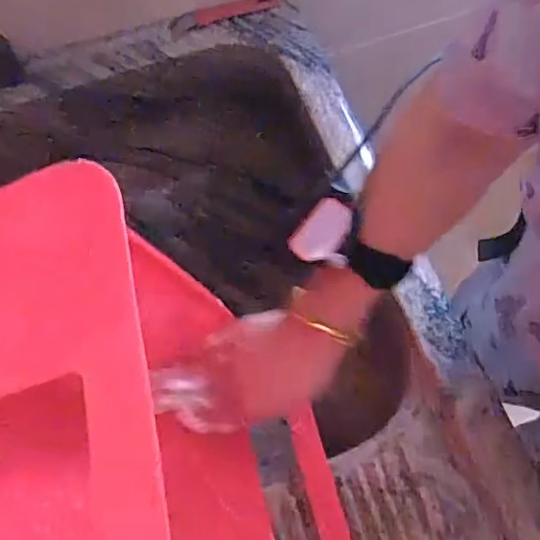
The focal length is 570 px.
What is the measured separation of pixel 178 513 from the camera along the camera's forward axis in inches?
19.97

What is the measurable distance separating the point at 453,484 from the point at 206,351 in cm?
22.5

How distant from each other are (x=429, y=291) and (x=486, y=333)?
0.11 meters

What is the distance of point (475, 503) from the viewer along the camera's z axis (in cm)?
47.7

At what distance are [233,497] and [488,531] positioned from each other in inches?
7.84

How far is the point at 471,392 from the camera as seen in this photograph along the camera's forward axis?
1.590ft

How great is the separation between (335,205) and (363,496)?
0.25 meters

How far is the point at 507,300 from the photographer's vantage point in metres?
0.52

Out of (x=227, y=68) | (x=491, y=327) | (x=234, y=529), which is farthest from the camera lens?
(x=227, y=68)

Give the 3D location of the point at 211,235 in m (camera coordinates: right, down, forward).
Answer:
(-0.079, -0.054, 0.805)

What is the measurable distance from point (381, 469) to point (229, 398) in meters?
0.14

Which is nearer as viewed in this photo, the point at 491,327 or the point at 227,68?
the point at 491,327

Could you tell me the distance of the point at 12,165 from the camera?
670 mm

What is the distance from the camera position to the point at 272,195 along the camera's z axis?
0.78 m

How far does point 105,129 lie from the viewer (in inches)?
26.59

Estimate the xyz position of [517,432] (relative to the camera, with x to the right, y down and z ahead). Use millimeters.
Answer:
(197, 123, 475)

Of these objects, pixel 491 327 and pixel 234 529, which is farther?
pixel 491 327

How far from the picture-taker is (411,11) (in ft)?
2.43

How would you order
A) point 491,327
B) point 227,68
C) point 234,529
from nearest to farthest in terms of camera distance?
1. point 234,529
2. point 491,327
3. point 227,68

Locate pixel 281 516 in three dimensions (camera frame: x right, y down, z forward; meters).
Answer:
(0.012, 0.189, 0.505)

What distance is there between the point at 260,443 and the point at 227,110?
0.37 m

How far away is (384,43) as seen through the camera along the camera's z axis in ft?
2.57
